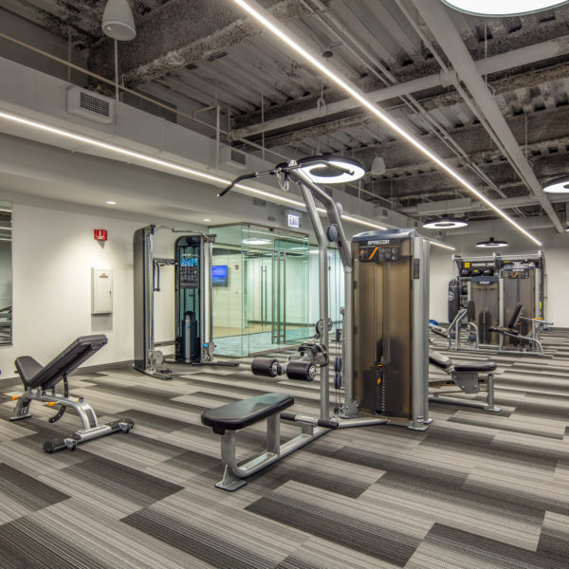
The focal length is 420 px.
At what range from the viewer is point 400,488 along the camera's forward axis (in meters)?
2.86

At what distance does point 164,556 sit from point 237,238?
673 cm

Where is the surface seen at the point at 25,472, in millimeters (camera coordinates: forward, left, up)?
(3115, 1911, -1387)

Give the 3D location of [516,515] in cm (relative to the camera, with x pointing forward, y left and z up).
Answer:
(253, -139, -138)

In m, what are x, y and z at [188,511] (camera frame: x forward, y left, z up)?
(2.58, 0.59, -1.39)

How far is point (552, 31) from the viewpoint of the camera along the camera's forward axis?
393 centimetres

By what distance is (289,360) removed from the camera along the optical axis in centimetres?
338

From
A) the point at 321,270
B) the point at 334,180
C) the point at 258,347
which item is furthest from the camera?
the point at 258,347

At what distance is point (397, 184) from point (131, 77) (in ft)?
24.2

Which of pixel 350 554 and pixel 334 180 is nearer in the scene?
pixel 350 554

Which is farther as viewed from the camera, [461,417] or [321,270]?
[461,417]

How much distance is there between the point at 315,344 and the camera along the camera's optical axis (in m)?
3.47

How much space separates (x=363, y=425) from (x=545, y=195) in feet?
25.0

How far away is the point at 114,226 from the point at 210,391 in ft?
11.4

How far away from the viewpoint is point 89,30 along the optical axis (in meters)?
4.79

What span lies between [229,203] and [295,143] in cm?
185

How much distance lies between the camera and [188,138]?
5.48m

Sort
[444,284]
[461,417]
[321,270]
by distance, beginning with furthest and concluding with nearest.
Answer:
[444,284]
[461,417]
[321,270]

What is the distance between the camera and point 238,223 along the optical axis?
8164 mm

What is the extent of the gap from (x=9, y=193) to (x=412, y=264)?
545cm

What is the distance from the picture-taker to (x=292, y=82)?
5.79 m

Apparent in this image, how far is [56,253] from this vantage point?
21.1ft

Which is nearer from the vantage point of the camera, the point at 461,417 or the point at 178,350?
the point at 461,417
